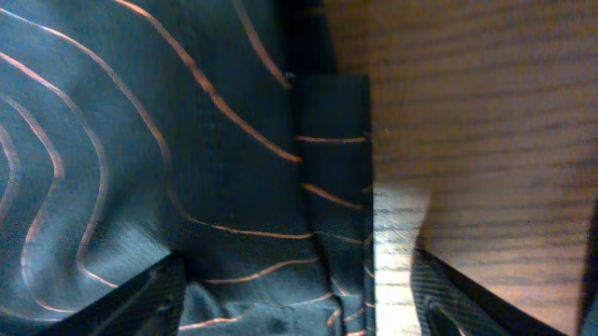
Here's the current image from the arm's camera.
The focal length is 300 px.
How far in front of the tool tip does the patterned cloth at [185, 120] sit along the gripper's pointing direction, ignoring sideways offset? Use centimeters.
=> Around 0.6 cm to go.
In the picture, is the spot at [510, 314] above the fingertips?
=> No.
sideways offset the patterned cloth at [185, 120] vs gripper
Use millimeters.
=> That's 29 mm to the left.
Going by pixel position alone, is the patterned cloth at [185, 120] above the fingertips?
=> Yes.
